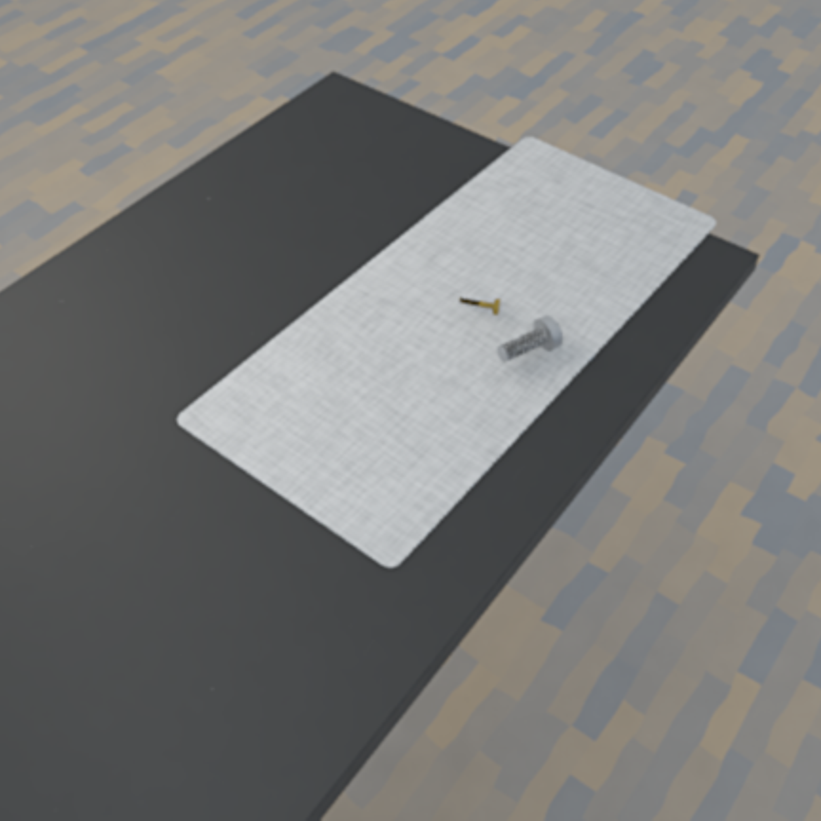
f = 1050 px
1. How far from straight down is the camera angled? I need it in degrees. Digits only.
40
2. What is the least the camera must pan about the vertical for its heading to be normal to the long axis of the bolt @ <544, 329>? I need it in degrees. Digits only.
31
